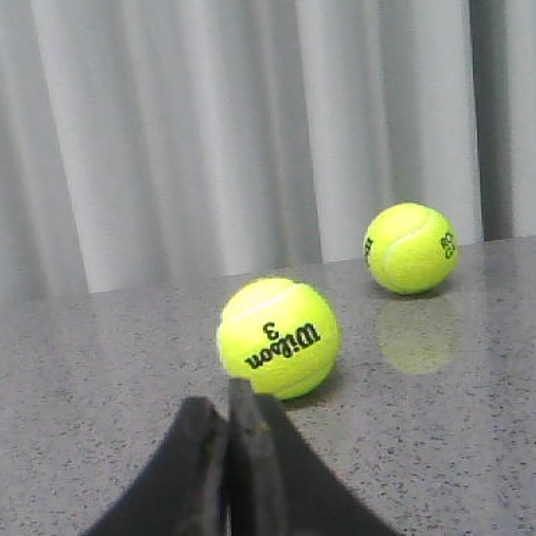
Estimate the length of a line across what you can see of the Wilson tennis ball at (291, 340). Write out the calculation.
Physical size: about 6.5 cm
Endpoints: (220, 320), (336, 353)
Apparent size = sqrt((336 - 220)^2 + (353 - 320)^2) = 121 px
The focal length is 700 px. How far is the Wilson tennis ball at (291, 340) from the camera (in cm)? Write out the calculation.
Depth = focal length * physical size / apparent size = 700 * 6.5 / 121 = 37.6 cm
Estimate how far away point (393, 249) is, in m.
0.509
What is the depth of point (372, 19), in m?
0.622
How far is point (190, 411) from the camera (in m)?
0.114
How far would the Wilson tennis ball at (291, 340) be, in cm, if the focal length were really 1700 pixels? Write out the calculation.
Depth = focal length * physical size / apparent size = 1700 * 6.5 / 121 = 91.3 cm
